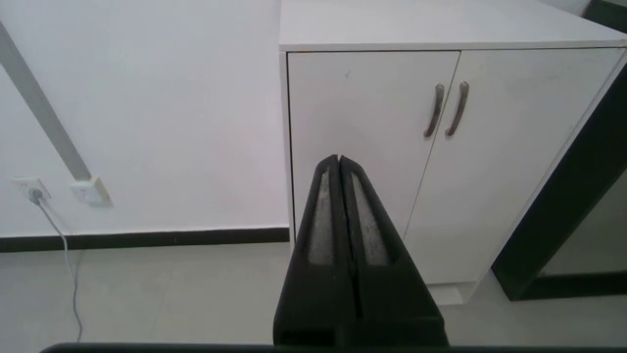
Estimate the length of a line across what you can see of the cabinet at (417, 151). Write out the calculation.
Real span ~ 42.1 cm
Endpoints: (287, 151), (563, 151)
Span in pixels = 563 - 287 = 276 px
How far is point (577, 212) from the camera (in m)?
0.597
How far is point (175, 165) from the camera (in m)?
0.750
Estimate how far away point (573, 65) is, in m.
0.396
